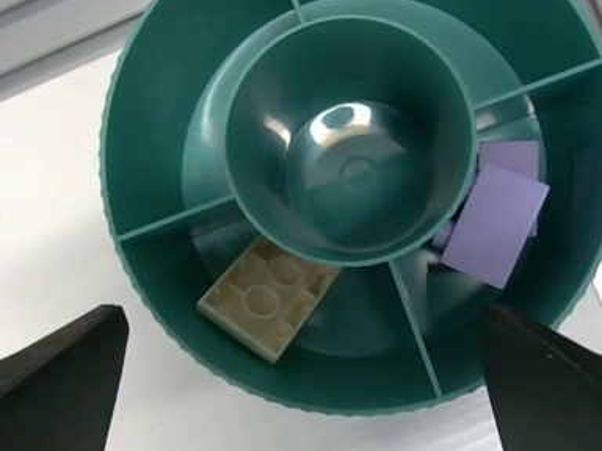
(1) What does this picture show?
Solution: A round green divided container on a white surface, holding a cream toy brick in one section and purple pieces in another, with dark gripper fingers at the lower corners.
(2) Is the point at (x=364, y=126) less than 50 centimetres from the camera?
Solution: yes
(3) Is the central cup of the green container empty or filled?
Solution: The central cup is empty.
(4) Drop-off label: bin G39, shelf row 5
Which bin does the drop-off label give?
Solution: Bin G39
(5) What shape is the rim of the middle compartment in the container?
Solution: Round, like a circle
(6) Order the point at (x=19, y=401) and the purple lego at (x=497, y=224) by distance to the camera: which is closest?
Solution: the point at (x=19, y=401)
